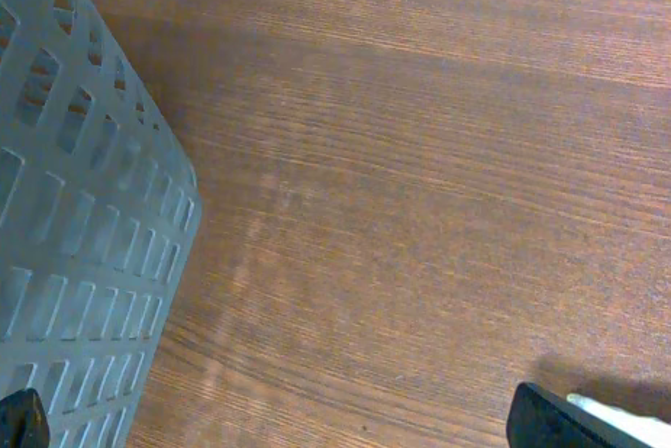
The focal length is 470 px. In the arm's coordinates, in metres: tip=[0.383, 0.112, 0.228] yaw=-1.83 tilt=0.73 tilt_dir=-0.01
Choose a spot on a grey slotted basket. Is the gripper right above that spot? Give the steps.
Grey slotted basket: at (7, 196)
Going straight down, the gripper lands at: (356, 380)
Gap right in the picture ≈ -0.100 m
Gap up in the picture ≈ 0.064 m
Picture right, in the arm's axes = (cos(yaw), sin(yaw)) = (cos(-1.83), sin(-1.83)) = (-0.256, -0.967)
Picture up, in the arm's axes = (-sin(yaw), cos(yaw)) = (0.967, -0.256)
Move = gap right × picture right + gap up × picture up = -0.100 × (-0.256, -0.967) + 0.064 × (0.967, -0.256) = (0.087, 0.080) m
Goal = tip + move = (0.383, 0.112) + (0.087, 0.080) = (0.470, 0.192) m
Length of the move = √(0.087² + 0.080²) = 0.118 m
Lined up (within 0.02 m)? 0.118 ≥ 0.02, so no
